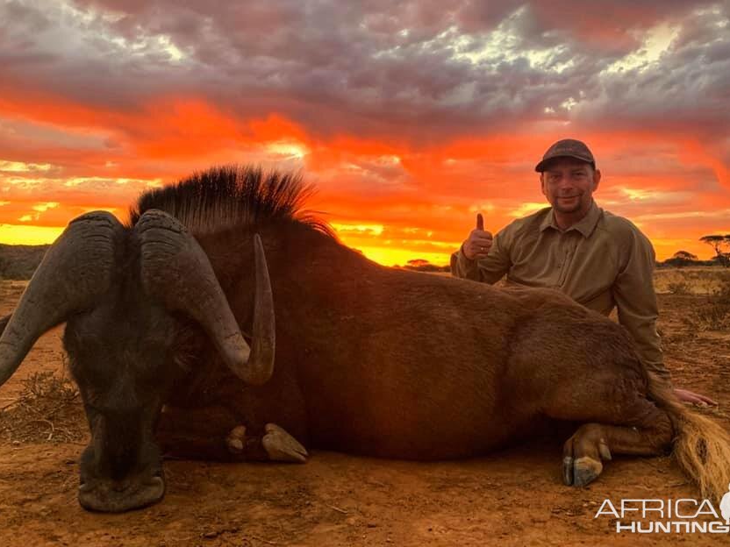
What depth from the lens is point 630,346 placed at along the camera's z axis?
442 centimetres

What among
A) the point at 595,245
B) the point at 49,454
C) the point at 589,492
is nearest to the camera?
the point at 589,492

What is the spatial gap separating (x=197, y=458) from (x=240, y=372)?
1170 mm

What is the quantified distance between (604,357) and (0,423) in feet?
15.0

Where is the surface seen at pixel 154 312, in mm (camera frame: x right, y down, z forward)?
(-1091, 203, 3268)

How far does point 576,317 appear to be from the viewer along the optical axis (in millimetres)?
4461

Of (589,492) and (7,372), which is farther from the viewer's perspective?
(589,492)

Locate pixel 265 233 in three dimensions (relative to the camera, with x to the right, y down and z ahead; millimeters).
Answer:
(-706, -283, 4482)

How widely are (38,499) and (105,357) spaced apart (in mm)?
1025

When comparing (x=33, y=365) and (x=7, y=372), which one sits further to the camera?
(x=33, y=365)

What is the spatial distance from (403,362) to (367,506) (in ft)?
3.48

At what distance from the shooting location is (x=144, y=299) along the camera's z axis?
10.7ft

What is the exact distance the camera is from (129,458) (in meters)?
3.16

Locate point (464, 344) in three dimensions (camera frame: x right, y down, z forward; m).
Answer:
(0.67, 0.48, 4.29)

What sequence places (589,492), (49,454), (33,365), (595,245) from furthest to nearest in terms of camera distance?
(33,365), (595,245), (49,454), (589,492)

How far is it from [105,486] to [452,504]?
183 centimetres

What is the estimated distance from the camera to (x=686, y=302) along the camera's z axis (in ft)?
52.9

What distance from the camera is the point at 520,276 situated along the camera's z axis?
6551mm

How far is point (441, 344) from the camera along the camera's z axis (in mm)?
4262

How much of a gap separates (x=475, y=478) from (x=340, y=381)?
1042 mm

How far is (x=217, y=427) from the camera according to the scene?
3.98 m

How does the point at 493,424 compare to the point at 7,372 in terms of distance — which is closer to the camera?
the point at 7,372

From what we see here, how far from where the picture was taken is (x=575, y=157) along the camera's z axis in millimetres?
6002
